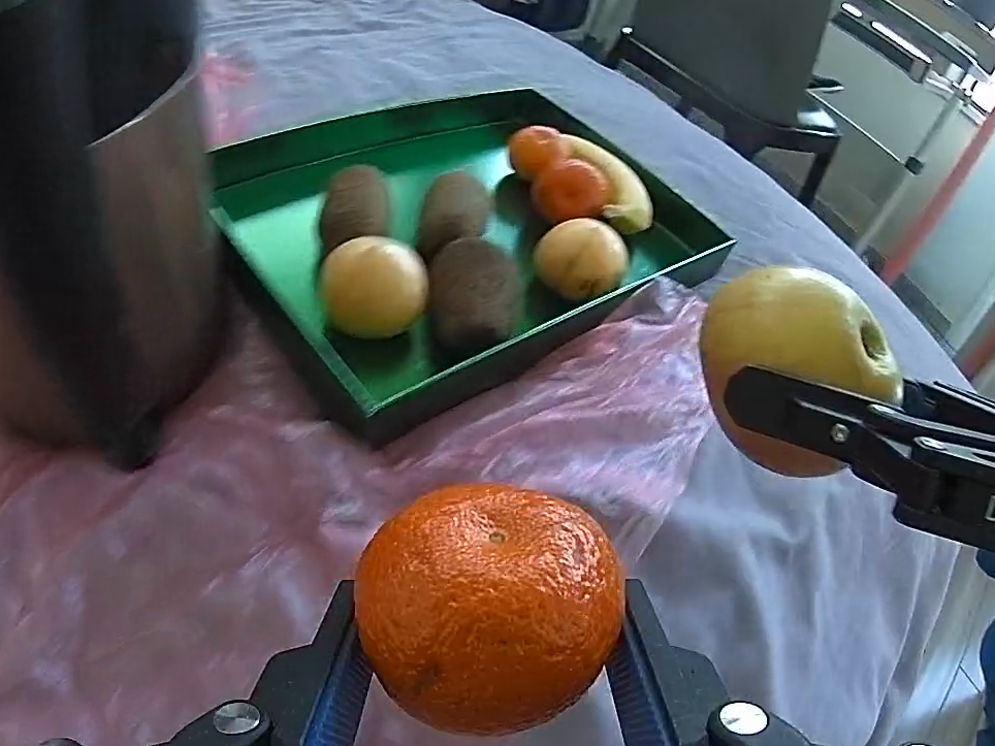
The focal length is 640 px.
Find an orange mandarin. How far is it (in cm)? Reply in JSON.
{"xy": [489, 608], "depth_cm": 8.9}
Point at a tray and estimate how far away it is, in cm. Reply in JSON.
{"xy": [296, 192], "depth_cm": 36.6}
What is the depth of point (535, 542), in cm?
9.7
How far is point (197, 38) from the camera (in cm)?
17.5
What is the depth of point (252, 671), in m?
0.200
